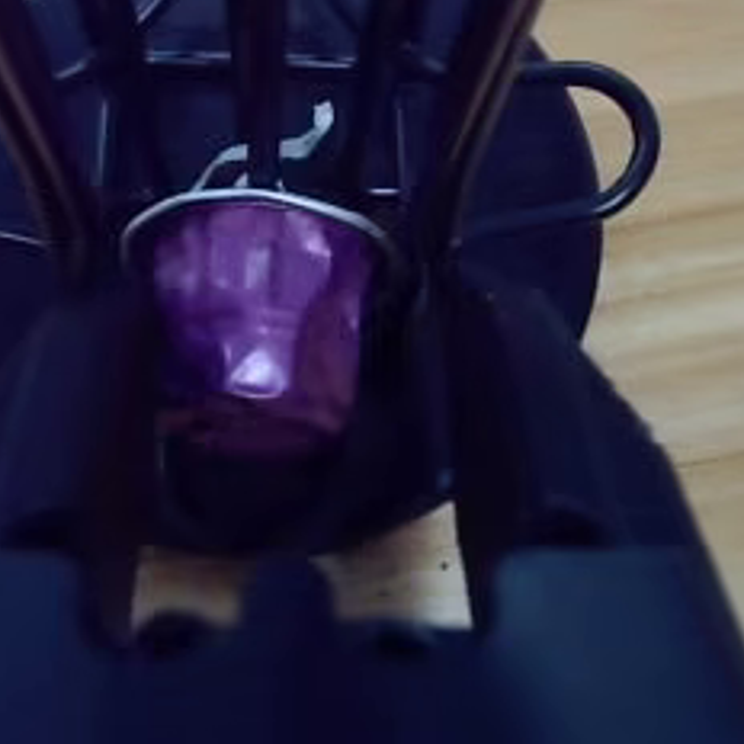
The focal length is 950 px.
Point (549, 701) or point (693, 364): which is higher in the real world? Point (549, 701).
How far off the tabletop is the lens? Around 15.0 cm.
